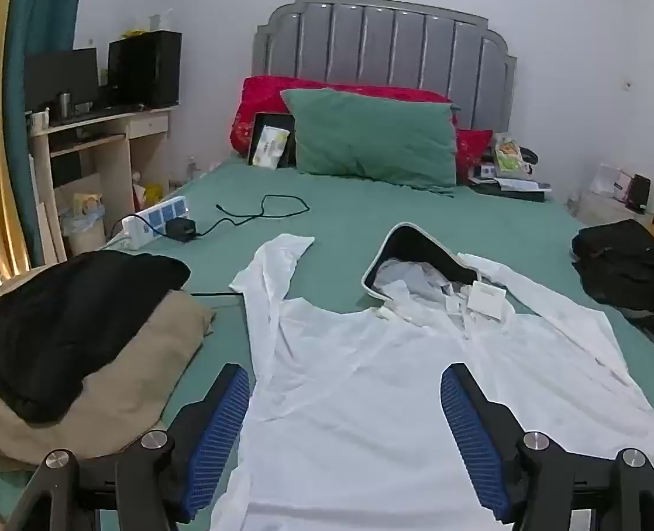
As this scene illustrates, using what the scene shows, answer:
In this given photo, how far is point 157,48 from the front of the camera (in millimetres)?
1480

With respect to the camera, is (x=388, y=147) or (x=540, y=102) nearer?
(x=388, y=147)

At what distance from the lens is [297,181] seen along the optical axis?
1.267 metres

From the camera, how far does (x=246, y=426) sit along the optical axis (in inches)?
13.56

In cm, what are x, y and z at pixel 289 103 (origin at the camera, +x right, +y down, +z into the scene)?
(-15.4, -65.2, 135.5)

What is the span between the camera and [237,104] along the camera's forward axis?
187.9 cm

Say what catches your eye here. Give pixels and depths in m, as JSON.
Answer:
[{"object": "white hooded jacket", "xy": [367, 406], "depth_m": 0.382}, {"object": "desk", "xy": [104, 142], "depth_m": 1.437}, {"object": "green bed", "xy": [350, 219], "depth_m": 0.940}]

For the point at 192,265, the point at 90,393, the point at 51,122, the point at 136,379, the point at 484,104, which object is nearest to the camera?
the point at 90,393

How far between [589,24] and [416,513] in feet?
8.738

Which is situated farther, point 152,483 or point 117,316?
point 117,316

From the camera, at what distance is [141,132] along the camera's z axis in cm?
161.0

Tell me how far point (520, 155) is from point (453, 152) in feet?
1.367

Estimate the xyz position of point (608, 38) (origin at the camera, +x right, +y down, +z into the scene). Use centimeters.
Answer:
(181.8, -151.9, 146.6)

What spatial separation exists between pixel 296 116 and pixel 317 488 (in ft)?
4.357

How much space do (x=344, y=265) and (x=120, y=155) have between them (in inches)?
59.69

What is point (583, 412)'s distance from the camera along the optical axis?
1.168 feet

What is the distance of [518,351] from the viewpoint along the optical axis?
0.471 metres

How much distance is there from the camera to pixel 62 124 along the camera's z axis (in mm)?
1139
